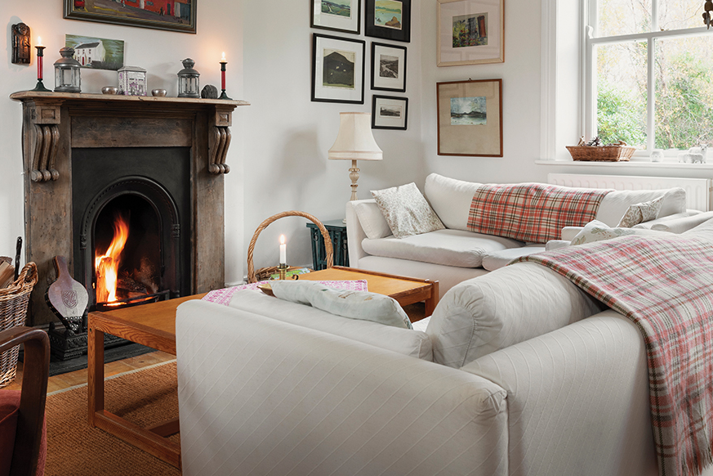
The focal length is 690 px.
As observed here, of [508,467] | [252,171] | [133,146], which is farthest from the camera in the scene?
[252,171]

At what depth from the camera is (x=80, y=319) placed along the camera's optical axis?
11.6ft

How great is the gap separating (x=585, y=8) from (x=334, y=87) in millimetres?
2068

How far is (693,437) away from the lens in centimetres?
175

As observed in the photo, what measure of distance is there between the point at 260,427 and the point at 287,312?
303 mm

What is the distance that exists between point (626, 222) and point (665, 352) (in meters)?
2.23

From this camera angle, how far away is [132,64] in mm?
3933

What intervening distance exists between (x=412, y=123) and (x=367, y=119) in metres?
1.17

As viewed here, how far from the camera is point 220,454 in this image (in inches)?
71.1

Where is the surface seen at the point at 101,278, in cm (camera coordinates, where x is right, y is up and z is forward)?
(-149, -24, 404)

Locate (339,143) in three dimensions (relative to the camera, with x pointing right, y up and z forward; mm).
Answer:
(-125, 684, 5015)

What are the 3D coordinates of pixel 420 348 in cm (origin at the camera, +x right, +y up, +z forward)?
(13, -23, 147)

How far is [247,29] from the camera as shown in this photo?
186 inches

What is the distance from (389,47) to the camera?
5.80m

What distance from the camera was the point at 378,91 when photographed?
5.77 m

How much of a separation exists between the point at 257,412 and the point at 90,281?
2.46 metres

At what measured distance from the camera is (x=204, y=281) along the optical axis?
4.27 meters

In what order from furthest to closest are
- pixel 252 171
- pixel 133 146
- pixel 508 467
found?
pixel 252 171
pixel 133 146
pixel 508 467

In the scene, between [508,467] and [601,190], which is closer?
[508,467]

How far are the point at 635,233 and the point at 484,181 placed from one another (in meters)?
3.60

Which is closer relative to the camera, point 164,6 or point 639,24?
point 164,6

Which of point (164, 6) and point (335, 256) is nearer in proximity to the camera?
point (164, 6)

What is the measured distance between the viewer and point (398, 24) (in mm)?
5855
